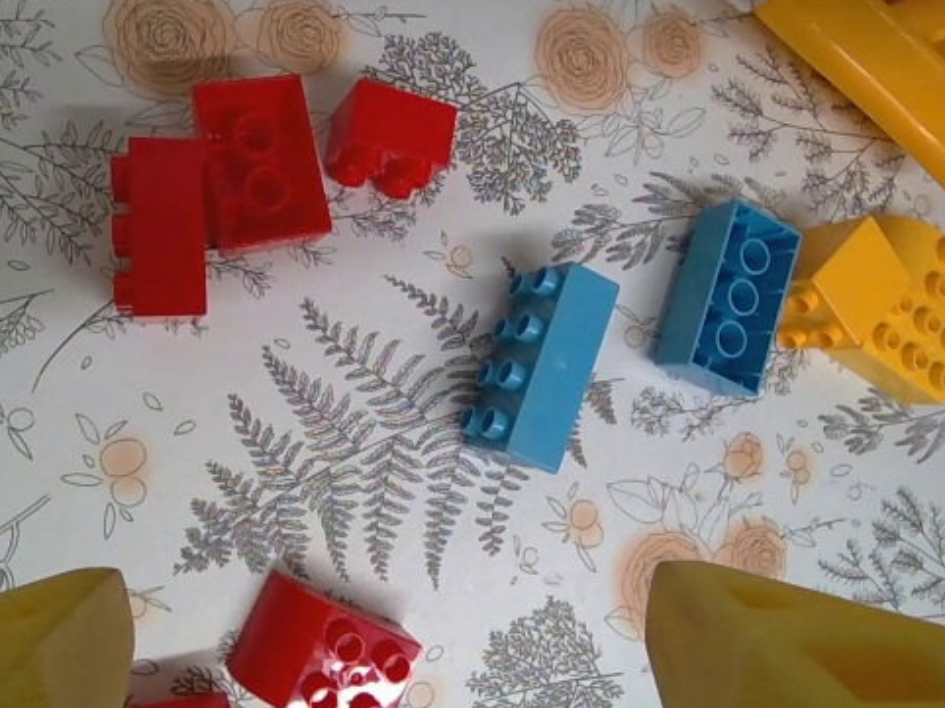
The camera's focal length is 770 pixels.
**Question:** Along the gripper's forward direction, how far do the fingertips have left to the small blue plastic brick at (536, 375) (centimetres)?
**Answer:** Estimated 13.1 centimetres.

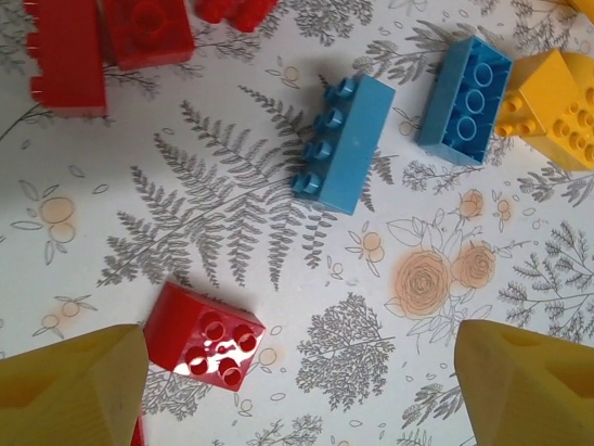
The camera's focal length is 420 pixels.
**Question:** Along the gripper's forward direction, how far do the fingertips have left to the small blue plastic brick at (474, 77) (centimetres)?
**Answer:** Estimated 16.2 centimetres.

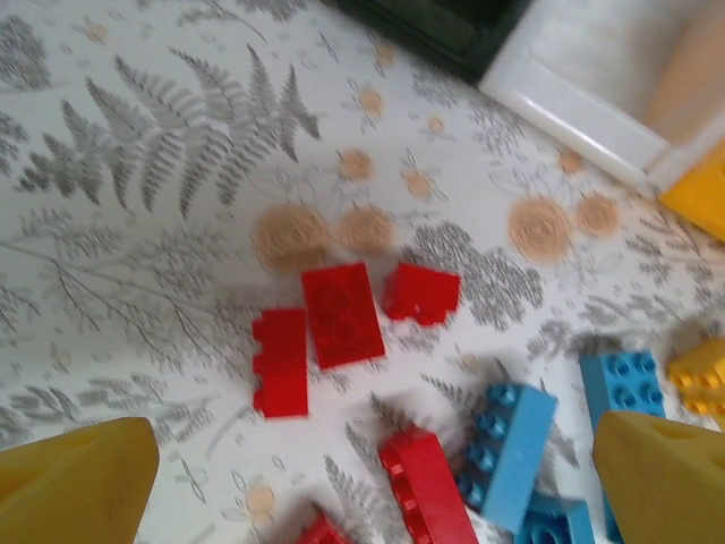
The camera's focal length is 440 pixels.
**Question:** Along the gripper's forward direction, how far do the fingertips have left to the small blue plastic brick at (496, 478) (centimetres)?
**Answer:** Estimated 6.8 centimetres.

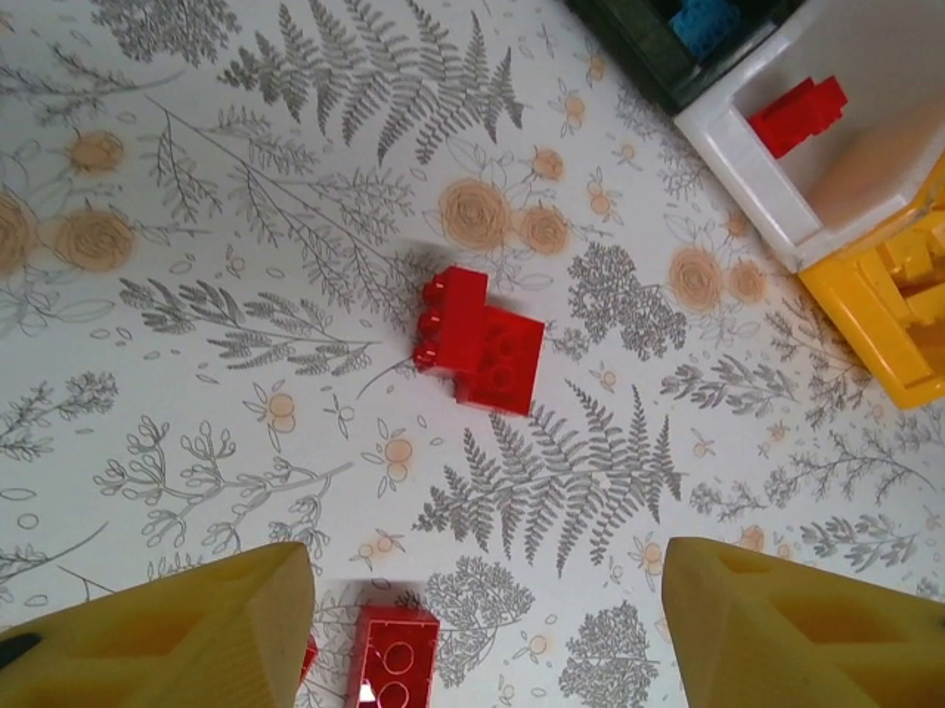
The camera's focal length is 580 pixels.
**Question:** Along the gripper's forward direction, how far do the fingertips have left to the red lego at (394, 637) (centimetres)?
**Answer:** Estimated 9.7 centimetres.

